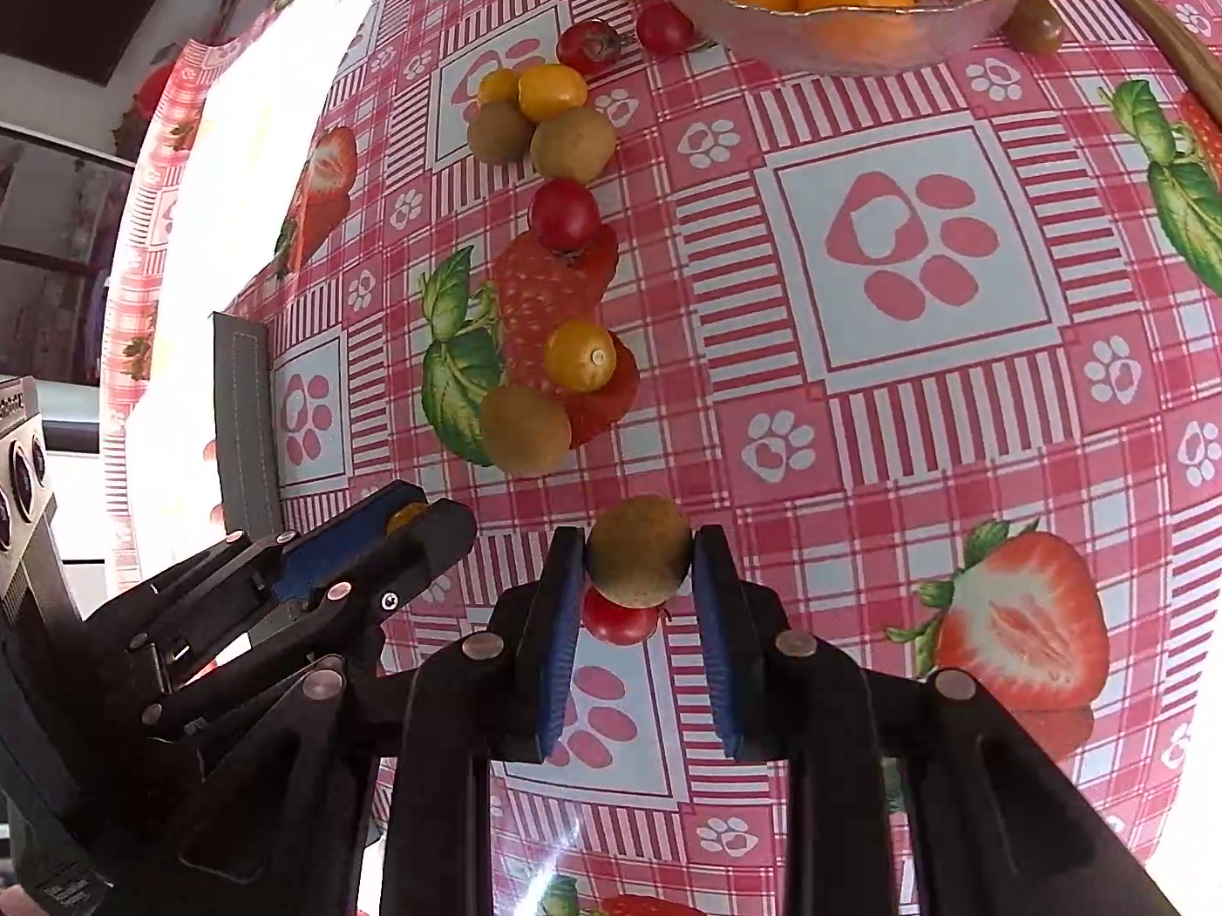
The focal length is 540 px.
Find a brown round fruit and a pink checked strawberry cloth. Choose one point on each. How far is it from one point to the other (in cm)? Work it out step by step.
Brown round fruit: at (639, 552), depth ≈ 11.1 cm
Pink checked strawberry cloth: at (910, 356), depth ≈ 12.5 cm
Offset in the image plane ≈ 8.2 cm
Depth offset = 12.5 − 11.1 = 1.4 cm
Total distance = √(offset in the image plane² + depth offset²) = √(8.2² + 1.4²) = 8.3 cm
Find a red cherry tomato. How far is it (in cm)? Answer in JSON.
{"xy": [617, 620], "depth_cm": 13.5}
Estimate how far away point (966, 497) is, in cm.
11.5
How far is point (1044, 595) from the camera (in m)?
0.103
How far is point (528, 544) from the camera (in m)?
0.164
